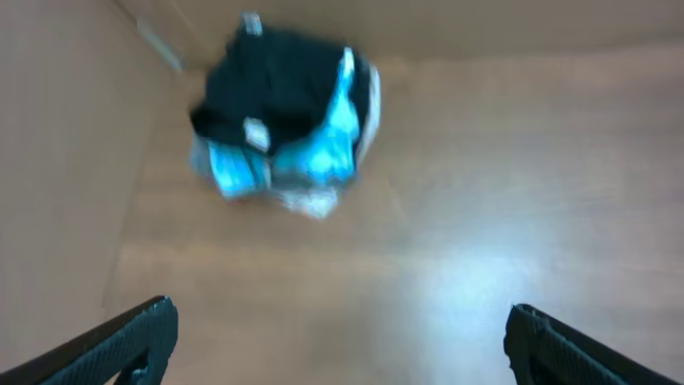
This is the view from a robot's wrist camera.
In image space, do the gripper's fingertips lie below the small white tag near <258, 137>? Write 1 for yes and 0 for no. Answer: 1
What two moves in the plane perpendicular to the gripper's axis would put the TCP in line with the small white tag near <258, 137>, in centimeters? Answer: left: 10.5 centimeters, down: 5.5 centimeters
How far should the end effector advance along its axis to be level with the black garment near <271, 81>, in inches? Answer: 15.7 inches
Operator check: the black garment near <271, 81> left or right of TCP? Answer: left
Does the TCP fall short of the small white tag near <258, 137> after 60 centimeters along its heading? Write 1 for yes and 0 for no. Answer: 0
